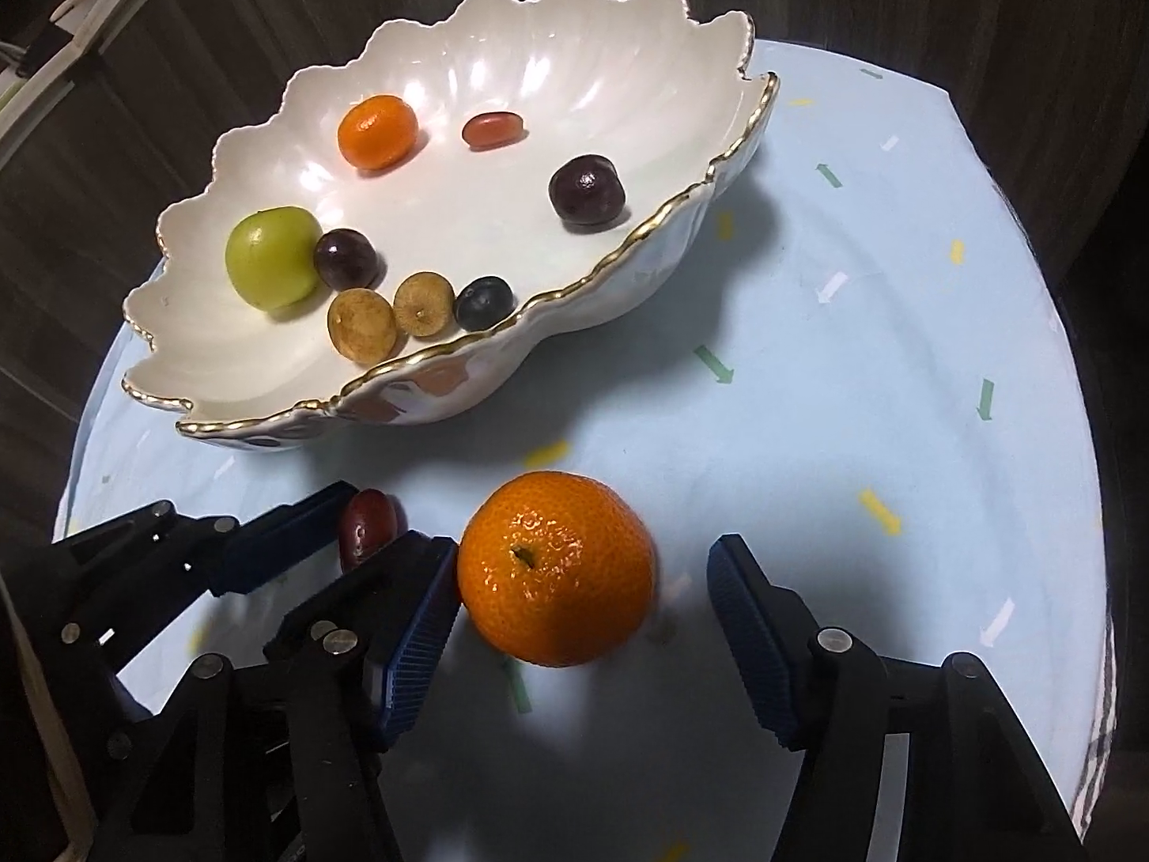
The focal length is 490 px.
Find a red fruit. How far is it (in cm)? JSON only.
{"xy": [368, 523], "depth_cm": 13.3}
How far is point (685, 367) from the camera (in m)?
0.147
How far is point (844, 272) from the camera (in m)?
0.148
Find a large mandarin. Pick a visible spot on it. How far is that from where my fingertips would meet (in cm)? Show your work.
Where the fingertips would meet: at (589, 551), depth ≈ 12.9 cm
Large mandarin: at (556, 568), depth ≈ 9.6 cm
Forward = object depth - fingertip depth = 9.6 - 12.9 = -3.3 cm
Right of the fingertips ≈ -0.7 cm
Down from the fingertips ≈ -0.6 cm
Straight-line distance = √(forward² + right² + down²) = √((-3.3)² + (-0.7)² + (-0.6)²) = 3.4 cm
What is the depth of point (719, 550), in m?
0.104
